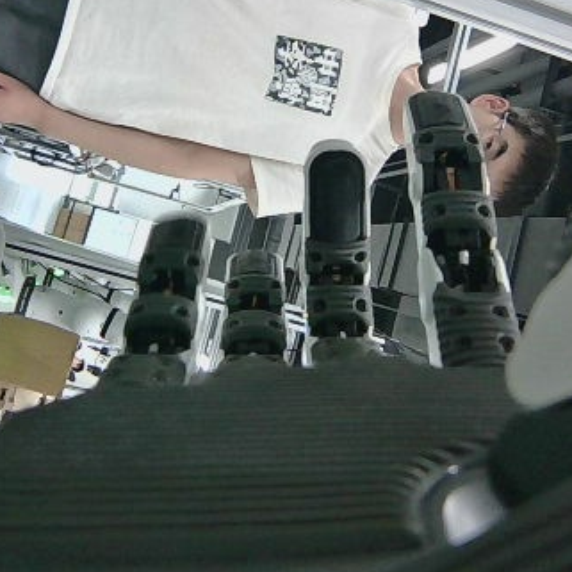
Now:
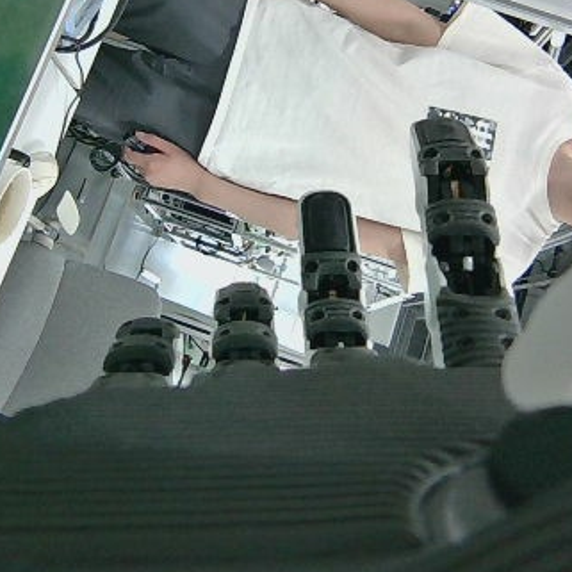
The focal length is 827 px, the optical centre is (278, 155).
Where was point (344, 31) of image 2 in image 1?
out of view
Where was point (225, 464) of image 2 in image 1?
on the gripper
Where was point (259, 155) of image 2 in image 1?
[106, 89]
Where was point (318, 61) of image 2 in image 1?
out of view
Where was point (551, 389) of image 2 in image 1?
on the gripper
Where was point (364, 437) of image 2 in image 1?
on the gripper
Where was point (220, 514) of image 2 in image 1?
on the gripper
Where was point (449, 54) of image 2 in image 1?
out of view
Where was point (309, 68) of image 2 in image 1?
out of view
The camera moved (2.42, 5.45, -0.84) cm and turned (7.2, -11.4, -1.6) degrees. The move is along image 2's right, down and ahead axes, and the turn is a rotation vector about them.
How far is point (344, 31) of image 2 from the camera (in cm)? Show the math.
In image 1: out of view, so can't triangulate
Estimated depth ≈ 133.6 cm
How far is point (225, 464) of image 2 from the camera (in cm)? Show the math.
In image 1: it moves with the camera, so can't triangulate
Estimated depth ≈ 9.3 cm
